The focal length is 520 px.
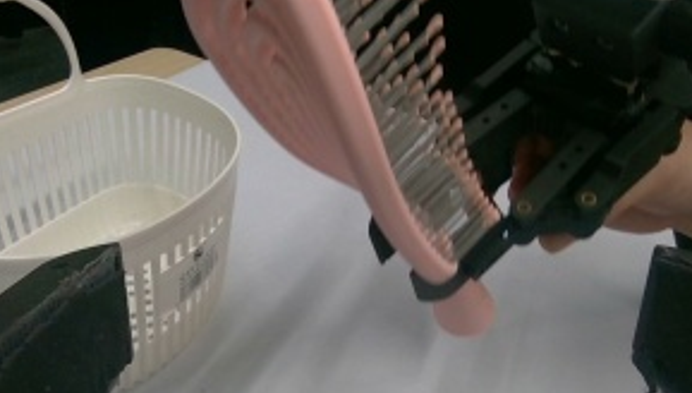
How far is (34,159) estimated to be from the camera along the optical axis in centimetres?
26.5

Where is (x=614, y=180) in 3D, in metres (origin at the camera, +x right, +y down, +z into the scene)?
(0.095, -0.005, 0.187)

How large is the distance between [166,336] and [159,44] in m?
1.490

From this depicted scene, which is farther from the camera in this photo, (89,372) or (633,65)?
(633,65)

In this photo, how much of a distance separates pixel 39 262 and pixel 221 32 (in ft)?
0.359

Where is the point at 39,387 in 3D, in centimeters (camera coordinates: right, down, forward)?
(-3.8, 2.3, 6.2)

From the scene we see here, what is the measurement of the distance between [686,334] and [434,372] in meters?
0.231

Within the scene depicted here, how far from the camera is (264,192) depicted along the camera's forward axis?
405 mm

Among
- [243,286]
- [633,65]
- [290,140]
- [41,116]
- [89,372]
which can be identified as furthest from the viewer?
[243,286]

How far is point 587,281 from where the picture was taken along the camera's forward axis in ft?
1.266

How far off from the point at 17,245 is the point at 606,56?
0.961 ft

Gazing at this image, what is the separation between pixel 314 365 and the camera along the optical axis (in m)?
0.282

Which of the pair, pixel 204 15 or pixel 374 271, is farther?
pixel 374 271

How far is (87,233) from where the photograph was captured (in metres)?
0.302

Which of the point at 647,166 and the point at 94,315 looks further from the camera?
the point at 647,166

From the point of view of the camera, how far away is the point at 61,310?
6.6cm

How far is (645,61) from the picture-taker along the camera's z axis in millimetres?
188

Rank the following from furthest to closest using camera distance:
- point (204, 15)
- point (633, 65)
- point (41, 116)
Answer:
point (41, 116)
point (633, 65)
point (204, 15)

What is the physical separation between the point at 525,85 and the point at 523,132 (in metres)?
0.021

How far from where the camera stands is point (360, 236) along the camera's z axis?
0.381 m

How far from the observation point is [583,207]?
184mm

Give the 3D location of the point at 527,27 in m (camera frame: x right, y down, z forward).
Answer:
(0.423, -0.391, 1.241)
